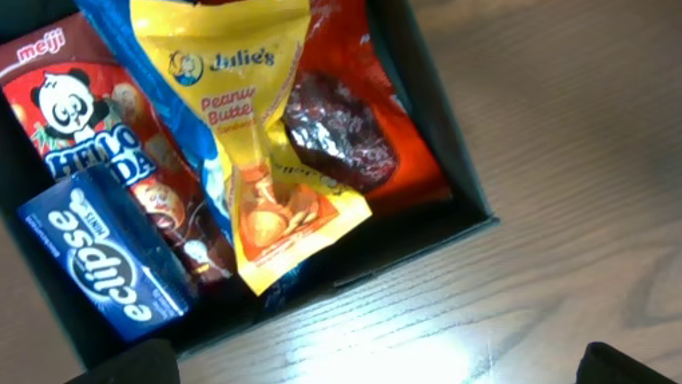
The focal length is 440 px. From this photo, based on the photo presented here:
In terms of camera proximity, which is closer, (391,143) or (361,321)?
(391,143)

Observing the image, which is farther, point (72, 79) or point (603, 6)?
point (603, 6)

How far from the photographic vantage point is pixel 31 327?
275 millimetres

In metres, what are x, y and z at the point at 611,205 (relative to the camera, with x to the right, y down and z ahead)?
(0.175, 0.008, 0.266)

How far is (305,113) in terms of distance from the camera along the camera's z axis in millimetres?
213

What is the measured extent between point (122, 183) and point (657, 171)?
309 mm

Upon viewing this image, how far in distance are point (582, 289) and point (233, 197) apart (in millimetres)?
227

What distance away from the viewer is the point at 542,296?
10.64 inches

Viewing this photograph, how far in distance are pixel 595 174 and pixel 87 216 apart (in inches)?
11.04

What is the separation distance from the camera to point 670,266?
0.268 meters

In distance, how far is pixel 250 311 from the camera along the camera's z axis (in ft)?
0.682

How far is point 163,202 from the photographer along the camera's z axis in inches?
8.41

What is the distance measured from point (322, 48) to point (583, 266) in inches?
8.30

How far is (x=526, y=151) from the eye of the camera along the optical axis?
26.4 centimetres

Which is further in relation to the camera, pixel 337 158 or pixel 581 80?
pixel 581 80

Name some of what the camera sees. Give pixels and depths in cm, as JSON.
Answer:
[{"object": "blue mint packet", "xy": [111, 258], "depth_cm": 19.7}, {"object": "yellow biscuit packet", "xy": [264, 129], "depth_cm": 18.1}, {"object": "red panda packet", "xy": [76, 117], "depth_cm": 20.7}]

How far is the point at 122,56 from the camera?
20.0 cm

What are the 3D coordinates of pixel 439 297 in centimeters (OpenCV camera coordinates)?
(6.3, 6.8, 27.1)
